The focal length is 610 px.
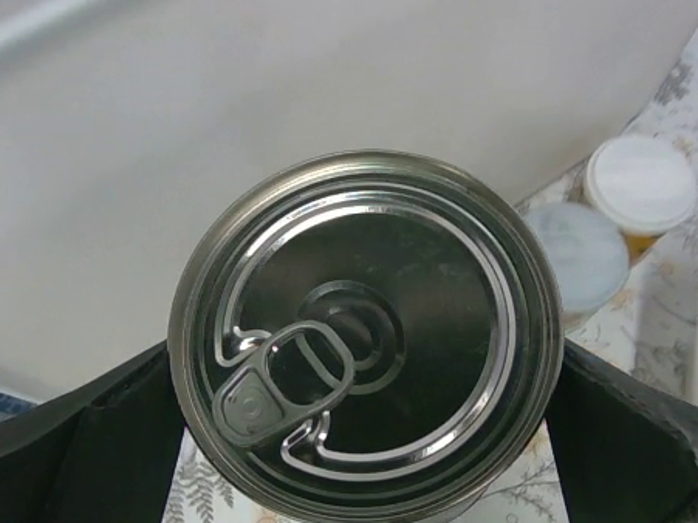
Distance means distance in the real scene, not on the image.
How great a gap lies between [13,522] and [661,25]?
1.171 ft

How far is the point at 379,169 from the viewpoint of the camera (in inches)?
5.11

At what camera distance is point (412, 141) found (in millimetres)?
259

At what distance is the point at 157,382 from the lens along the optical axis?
0.402 feet

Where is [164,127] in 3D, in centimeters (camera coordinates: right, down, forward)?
(-5.0, -3.7, 16.8)

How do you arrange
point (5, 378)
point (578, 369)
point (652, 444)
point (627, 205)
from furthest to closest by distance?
1. point (627, 205)
2. point (5, 378)
3. point (578, 369)
4. point (652, 444)

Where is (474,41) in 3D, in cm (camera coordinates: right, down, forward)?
(4.7, -8.2, 22.5)

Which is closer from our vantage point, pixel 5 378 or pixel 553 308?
pixel 553 308

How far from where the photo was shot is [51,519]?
0.084m

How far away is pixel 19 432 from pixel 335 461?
0.192 feet

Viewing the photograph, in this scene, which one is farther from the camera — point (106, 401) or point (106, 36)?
point (106, 36)

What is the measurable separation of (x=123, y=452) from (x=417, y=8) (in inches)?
6.05

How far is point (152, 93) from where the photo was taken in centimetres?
15.6

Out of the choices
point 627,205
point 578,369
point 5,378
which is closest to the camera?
point 578,369

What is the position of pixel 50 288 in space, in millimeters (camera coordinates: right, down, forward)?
(-94, 9, 193)

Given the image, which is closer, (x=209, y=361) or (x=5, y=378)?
(x=209, y=361)

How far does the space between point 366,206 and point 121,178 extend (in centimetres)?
8.1

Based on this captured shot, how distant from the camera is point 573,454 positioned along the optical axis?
0.118 metres

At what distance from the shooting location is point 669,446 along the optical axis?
79mm

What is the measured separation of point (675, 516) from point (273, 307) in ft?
0.277

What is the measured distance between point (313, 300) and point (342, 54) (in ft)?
0.300

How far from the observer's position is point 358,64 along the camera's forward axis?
0.640 feet

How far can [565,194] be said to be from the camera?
0.431 metres
